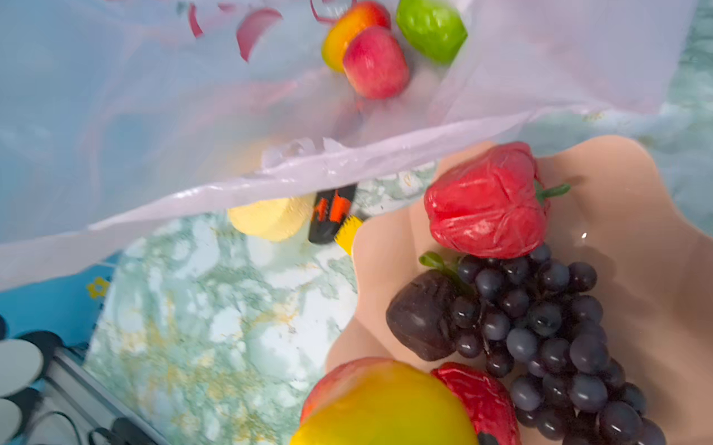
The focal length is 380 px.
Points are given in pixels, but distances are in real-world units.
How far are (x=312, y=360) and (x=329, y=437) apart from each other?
30.2cm

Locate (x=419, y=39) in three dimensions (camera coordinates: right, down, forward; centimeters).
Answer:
(5.6, -14.7, 32.9)

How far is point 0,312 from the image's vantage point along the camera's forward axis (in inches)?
21.95

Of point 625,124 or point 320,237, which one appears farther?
point 320,237

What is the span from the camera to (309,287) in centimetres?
38.0

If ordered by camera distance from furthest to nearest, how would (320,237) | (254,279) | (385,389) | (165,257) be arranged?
(165,257)
(254,279)
(320,237)
(385,389)

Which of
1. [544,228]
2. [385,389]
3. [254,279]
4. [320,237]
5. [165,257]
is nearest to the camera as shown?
[385,389]

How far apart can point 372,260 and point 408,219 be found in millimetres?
40

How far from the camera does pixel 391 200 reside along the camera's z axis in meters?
0.36

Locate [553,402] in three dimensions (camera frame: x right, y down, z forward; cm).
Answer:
(11.1, 9.5, 19.7)

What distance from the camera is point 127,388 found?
0.50m

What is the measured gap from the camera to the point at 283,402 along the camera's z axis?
1.184ft

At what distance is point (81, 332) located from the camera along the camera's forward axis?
0.63m

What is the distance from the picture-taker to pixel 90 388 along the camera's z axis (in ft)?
1.76

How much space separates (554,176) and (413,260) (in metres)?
0.11

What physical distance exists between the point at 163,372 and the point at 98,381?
14.0 centimetres

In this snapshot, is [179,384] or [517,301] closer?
[517,301]

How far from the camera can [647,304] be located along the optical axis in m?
0.21

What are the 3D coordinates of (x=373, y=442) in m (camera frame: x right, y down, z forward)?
(0.003, 0.039, 0.068)

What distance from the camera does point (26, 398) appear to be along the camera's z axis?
591mm

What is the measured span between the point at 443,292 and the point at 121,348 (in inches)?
19.17

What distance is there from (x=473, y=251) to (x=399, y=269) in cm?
7.4
